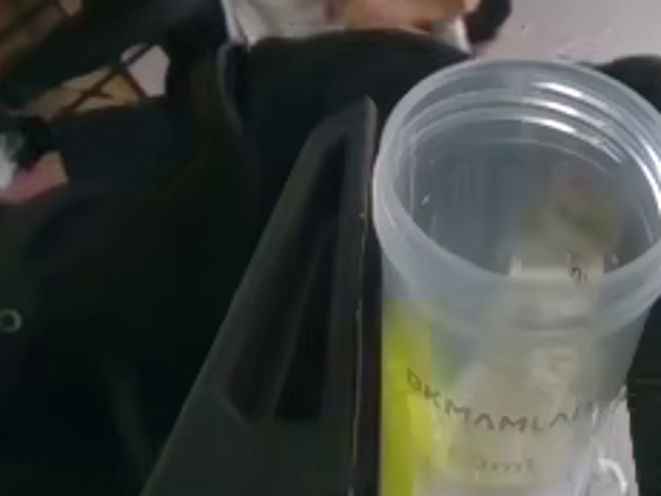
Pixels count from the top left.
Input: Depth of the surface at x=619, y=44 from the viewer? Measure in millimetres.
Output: 3486 millimetres
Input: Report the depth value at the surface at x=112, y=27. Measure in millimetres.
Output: 2093 millimetres
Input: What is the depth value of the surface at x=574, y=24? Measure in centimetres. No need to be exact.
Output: 351 centimetres
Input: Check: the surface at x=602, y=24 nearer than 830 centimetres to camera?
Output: Yep
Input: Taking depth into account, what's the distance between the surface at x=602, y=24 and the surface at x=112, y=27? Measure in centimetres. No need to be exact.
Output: 214 centimetres
